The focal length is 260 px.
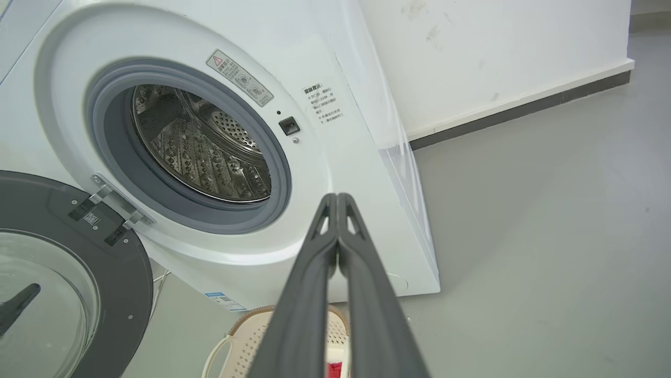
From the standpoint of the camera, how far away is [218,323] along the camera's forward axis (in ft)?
2.683

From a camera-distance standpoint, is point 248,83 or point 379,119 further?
point 379,119

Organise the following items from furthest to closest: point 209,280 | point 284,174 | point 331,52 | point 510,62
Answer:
point 510,62, point 209,280, point 284,174, point 331,52

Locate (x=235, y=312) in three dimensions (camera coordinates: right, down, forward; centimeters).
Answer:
(-31.5, 40.5, 81.7)

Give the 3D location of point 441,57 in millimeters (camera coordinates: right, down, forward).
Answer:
(338, -404, 803)

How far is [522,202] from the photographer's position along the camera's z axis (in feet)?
2.133

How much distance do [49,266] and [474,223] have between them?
0.894 m

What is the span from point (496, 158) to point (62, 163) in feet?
3.480

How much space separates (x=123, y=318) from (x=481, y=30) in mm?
1136

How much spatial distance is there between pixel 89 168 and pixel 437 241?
31.18 inches

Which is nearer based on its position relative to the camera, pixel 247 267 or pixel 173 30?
pixel 173 30

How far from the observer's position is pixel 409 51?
80.8cm

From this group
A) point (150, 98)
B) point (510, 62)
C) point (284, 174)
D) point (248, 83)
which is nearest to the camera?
point (248, 83)

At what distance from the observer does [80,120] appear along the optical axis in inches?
15.77

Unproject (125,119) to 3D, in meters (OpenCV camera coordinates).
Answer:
(-0.378, -0.120, 0.458)

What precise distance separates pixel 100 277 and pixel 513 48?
46.08 inches

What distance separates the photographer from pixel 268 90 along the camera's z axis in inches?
12.81

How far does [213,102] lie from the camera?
343 mm

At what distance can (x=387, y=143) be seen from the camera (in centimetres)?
42.6

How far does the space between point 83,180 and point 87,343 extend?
303mm

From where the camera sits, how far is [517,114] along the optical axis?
0.868 m

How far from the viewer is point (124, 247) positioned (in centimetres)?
50.4

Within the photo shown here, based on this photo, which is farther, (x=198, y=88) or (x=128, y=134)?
(x=128, y=134)
